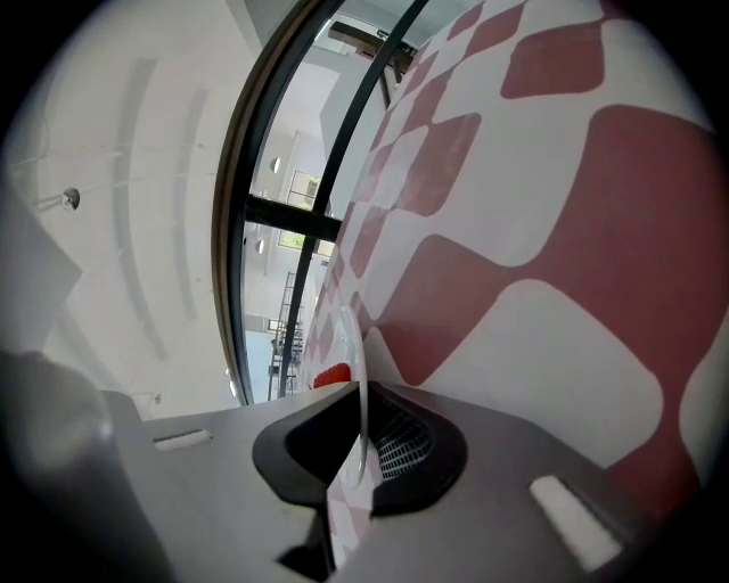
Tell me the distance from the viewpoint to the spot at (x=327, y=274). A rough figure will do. 14 in.
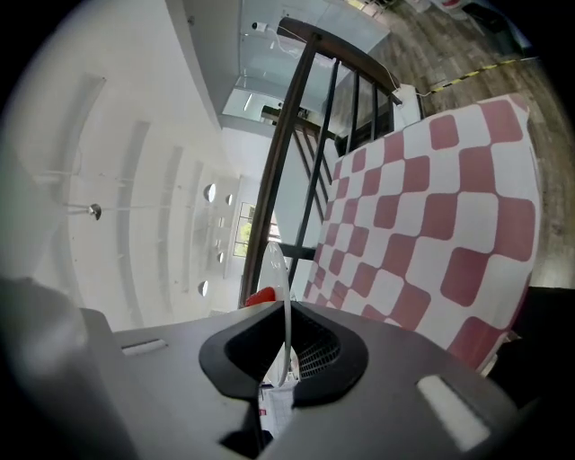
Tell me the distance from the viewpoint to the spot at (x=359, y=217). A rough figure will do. 14 in.
